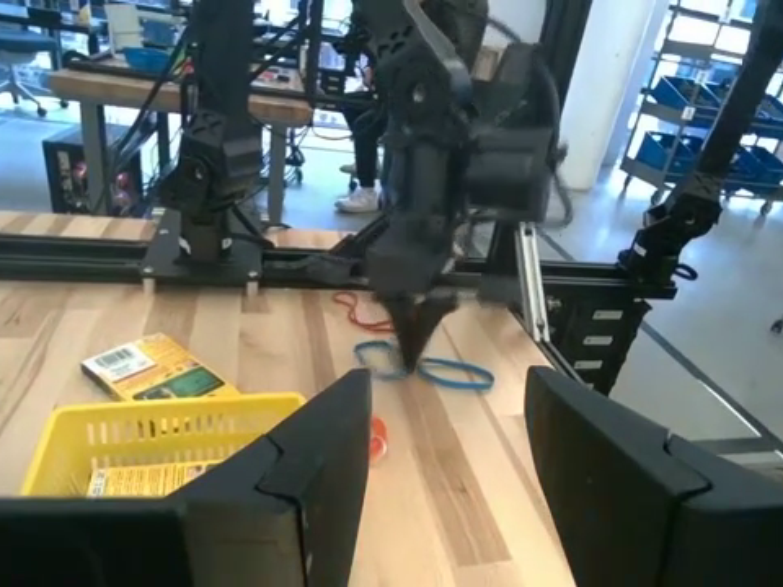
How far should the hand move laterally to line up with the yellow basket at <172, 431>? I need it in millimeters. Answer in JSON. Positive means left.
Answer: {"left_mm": 164}
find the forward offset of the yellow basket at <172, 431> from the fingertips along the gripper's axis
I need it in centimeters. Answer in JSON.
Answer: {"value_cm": 19.7}
